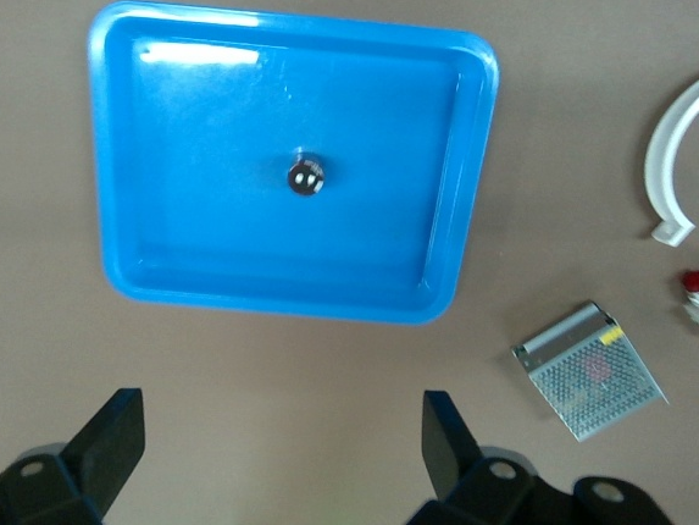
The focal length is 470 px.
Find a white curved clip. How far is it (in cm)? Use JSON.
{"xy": [676, 121], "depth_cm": 40.7}
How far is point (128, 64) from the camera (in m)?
0.406
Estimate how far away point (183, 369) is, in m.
0.517
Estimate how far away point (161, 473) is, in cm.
56.9
